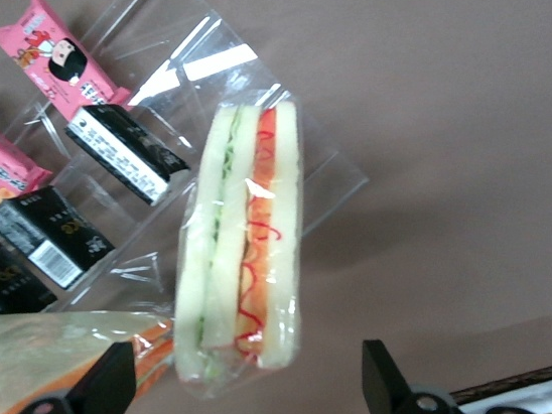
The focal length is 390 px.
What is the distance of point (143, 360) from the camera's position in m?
0.247

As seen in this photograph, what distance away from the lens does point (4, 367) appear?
20.9cm

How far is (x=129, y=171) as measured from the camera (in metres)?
0.253

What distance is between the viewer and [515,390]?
40.7 cm

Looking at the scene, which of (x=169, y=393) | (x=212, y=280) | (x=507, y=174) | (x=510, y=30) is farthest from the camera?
(x=169, y=393)

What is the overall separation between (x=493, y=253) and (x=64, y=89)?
43.0cm

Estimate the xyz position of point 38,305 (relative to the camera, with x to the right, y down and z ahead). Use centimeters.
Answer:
(-19.2, 8.0, 31.1)

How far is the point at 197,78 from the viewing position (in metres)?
0.373

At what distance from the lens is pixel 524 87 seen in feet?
1.178

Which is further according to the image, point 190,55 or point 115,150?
point 190,55

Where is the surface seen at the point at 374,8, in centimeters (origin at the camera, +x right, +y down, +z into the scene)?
(8.9, -18.0, 35.2)

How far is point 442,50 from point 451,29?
1.9cm

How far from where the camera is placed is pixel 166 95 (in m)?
0.379

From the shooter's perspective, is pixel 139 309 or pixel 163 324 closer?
pixel 163 324

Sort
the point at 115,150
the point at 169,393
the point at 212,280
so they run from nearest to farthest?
the point at 212,280
the point at 115,150
the point at 169,393

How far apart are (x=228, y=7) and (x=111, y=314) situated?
284mm

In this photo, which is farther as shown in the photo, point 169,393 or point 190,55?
point 169,393

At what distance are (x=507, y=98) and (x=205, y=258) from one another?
335 mm

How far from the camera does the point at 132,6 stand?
363 millimetres

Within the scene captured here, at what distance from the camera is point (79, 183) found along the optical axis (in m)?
0.397

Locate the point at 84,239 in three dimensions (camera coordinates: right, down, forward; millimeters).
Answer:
(-145, 24, 291)

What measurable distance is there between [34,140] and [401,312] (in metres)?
0.424

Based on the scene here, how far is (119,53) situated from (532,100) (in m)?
0.394
